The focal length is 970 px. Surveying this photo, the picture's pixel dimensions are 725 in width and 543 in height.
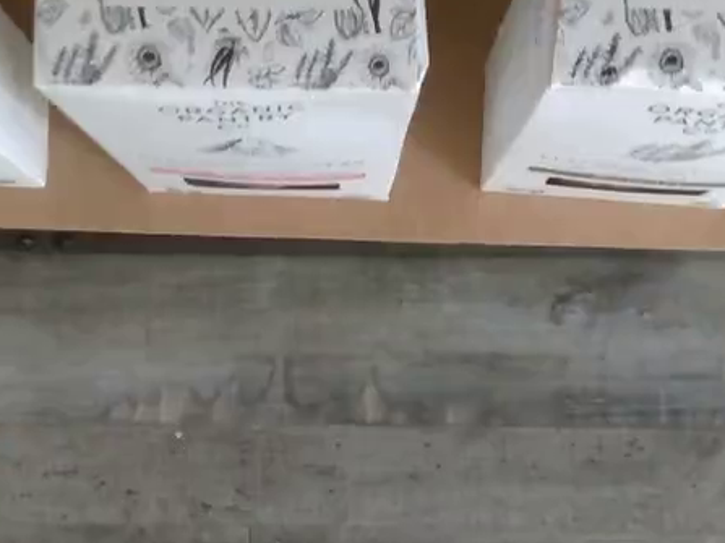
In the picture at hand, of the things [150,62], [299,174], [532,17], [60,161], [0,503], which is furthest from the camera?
[0,503]

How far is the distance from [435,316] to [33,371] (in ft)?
0.74

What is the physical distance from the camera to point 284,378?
0.54m

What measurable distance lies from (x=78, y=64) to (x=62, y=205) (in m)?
0.19

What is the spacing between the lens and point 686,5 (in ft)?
0.99

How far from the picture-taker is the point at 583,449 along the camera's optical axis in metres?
0.54

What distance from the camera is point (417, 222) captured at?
0.48 metres

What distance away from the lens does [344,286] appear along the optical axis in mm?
548

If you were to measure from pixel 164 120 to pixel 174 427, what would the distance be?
0.24 metres

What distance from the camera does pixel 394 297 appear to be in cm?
54.8

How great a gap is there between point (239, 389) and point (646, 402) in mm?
224

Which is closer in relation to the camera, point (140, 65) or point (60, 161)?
point (140, 65)

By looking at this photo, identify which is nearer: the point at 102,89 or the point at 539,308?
the point at 102,89

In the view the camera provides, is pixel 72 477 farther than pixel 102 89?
Yes

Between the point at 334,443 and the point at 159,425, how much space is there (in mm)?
97

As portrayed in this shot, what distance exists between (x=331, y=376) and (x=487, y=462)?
0.10m

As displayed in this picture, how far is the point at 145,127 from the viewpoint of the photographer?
344mm

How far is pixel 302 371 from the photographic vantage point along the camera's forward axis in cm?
54.0

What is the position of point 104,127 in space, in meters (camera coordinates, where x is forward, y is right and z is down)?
(0.349, -0.092, -0.052)

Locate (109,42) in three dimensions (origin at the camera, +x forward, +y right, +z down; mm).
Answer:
(301, -78, -70)

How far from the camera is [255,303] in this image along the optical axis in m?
0.55

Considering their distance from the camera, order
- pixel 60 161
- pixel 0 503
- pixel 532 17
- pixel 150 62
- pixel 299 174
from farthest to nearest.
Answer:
1. pixel 0 503
2. pixel 60 161
3. pixel 299 174
4. pixel 532 17
5. pixel 150 62

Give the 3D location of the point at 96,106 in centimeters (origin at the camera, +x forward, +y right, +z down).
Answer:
(32.0, -8.7, -5.4)
